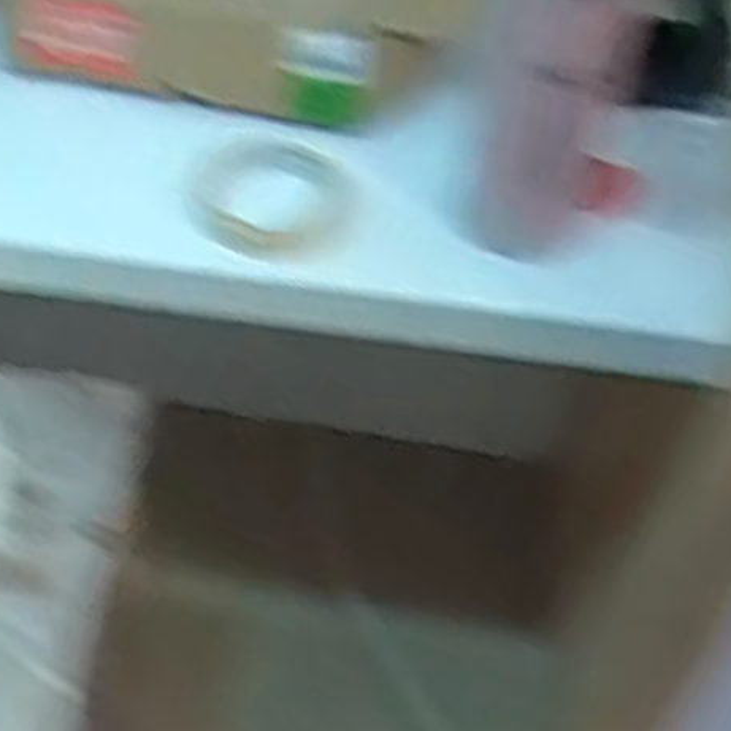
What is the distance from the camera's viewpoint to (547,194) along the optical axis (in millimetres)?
855

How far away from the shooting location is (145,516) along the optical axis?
164.2 centimetres

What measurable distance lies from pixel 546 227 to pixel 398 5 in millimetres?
227

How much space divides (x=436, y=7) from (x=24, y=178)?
35.0cm

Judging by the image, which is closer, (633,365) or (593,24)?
(593,24)

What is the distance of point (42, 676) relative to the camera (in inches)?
31.41

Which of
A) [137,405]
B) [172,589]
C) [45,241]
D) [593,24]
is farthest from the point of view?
[172,589]

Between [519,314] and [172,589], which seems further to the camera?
[172,589]

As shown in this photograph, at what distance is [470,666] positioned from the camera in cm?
150.4

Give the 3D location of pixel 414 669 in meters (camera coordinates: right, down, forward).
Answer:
(0.054, 0.354, 1.519)

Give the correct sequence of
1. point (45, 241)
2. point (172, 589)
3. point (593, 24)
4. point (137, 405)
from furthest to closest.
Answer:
point (172, 589) > point (137, 405) > point (45, 241) > point (593, 24)

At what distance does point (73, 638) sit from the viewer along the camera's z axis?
82.3cm

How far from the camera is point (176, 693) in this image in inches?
59.84

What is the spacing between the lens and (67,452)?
90.3 cm

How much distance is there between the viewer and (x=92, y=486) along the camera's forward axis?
892 millimetres

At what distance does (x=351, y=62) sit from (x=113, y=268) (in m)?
0.221

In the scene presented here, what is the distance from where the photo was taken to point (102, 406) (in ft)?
3.082

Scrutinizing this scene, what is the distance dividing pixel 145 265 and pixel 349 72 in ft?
0.669

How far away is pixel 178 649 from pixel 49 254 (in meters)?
0.836

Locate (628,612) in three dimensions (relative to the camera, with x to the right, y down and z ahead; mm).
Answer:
(271, 257, 1385)

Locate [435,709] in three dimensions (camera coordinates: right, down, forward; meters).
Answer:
(0.077, 0.395, 1.505)

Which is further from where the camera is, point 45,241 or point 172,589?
point 172,589
